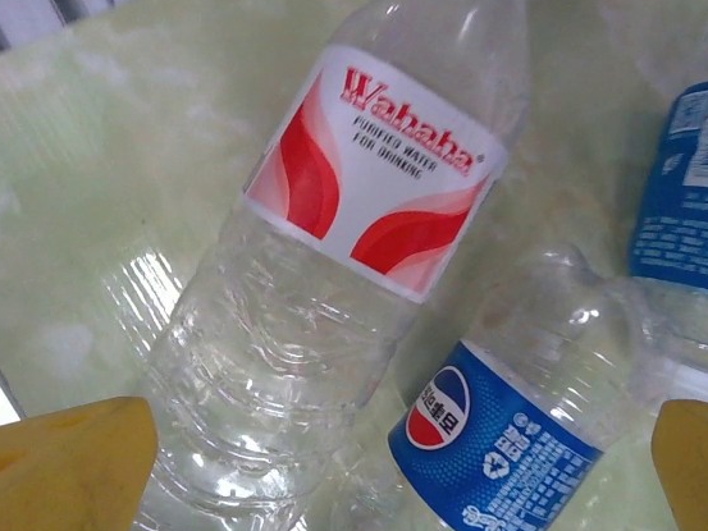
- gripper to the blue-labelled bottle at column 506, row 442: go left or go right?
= right
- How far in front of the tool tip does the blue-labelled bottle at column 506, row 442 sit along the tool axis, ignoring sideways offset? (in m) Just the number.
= 0.03
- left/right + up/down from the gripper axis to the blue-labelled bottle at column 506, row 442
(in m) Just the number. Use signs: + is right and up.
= (0.03, -0.05)
